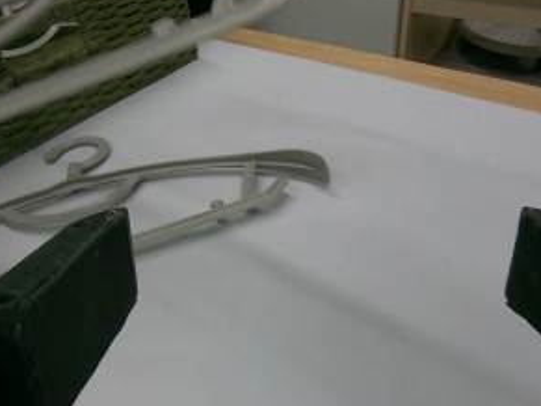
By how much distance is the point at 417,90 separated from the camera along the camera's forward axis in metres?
0.433

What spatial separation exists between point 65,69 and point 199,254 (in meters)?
0.273

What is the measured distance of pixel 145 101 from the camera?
48.0cm

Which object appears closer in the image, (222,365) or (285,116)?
(222,365)

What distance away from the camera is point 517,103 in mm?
408

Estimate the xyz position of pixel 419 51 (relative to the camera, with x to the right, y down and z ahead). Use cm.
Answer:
(59.8, -60.9, 158.9)

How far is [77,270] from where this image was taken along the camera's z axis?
0.070 meters

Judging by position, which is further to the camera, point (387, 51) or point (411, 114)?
point (387, 51)

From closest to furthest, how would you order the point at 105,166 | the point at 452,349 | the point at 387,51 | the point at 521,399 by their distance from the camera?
the point at 521,399 < the point at 452,349 < the point at 105,166 < the point at 387,51

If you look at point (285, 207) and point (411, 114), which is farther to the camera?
point (411, 114)

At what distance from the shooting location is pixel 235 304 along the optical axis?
263 mm

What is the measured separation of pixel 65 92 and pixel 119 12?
111mm

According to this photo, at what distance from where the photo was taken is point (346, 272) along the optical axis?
0.888 ft

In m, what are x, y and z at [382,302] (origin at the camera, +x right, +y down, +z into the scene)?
(0.070, 0.062, 0.252)

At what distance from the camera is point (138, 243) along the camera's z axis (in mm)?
300

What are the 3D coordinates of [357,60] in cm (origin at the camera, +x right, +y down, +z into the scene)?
(11.4, -18.5, 51.9)

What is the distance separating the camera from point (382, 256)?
0.911 ft

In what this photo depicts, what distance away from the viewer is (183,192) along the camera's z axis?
0.350m

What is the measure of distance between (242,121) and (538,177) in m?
0.274

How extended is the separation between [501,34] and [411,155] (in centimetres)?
163.4

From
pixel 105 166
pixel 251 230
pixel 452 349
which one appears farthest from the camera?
pixel 105 166

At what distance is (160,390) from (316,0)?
1611 millimetres

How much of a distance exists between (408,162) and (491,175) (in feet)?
0.220
